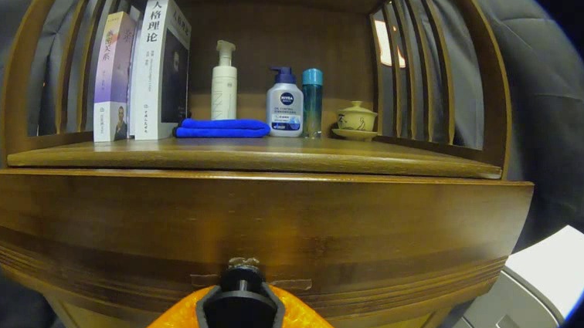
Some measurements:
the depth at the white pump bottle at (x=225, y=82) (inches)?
approx. 15.3 in
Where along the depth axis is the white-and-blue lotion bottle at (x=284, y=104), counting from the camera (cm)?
approx. 40.4 cm
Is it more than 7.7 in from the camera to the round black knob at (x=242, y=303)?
no
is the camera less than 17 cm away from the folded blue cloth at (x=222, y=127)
no
